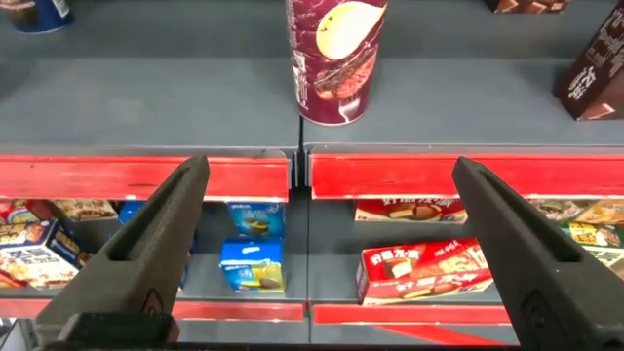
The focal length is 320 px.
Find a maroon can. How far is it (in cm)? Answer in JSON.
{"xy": [334, 25], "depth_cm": 21.5}
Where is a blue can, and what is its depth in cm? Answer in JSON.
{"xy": [40, 16], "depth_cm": 38.8}
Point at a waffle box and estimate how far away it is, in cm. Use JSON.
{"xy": [406, 273], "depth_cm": 50.4}
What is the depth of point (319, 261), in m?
0.636
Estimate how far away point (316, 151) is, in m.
0.262
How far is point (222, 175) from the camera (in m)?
0.273
